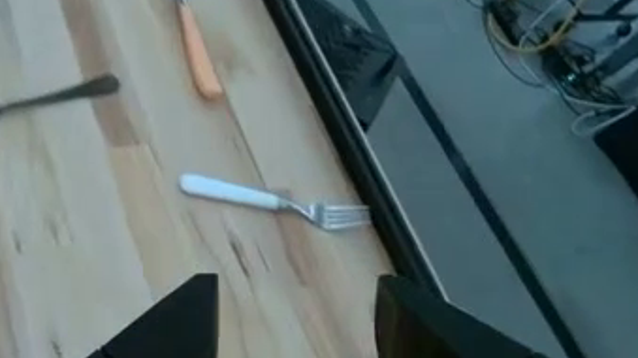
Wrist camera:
Does the black fork @ 10,104 lie on the left-hand or right-hand side of the gripper?
Left.

The black fork @ 10,104: still ahead of the fingertips after they advance 30 centimetres in the direction they face?
Yes.

